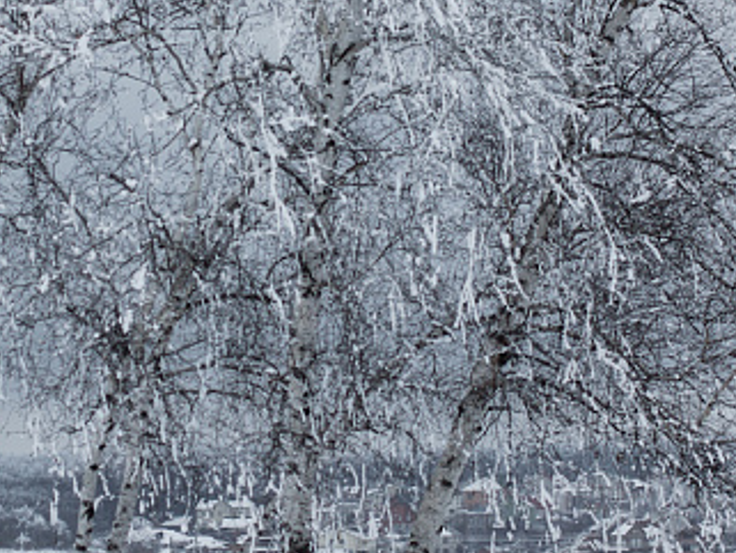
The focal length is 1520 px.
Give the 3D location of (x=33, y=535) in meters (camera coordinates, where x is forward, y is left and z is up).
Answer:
(12.27, 2.72, -2.11)

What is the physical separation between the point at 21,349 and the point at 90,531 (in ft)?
5.28

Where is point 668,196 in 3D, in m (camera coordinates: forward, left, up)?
(10.65, -2.05, 0.56)

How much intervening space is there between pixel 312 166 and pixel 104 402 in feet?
7.37

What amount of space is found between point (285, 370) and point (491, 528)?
195cm

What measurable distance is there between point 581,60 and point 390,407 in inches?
108

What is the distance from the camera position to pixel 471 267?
9.50 m

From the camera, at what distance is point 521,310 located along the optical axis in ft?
35.2

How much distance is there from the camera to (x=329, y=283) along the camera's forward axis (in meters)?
10.6

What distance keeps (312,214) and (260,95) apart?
85cm

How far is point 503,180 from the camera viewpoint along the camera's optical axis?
34.2 ft

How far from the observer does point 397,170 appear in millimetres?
10323

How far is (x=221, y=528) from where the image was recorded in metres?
10.8

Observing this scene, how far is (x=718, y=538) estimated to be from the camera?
34.7 ft

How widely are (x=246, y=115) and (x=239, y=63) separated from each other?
2.37 ft

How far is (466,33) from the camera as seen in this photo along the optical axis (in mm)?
10051

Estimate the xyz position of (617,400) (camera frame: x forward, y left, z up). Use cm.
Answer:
(1047, -167, -83)

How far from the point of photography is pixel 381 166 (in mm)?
10860

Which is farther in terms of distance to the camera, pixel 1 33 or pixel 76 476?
pixel 76 476
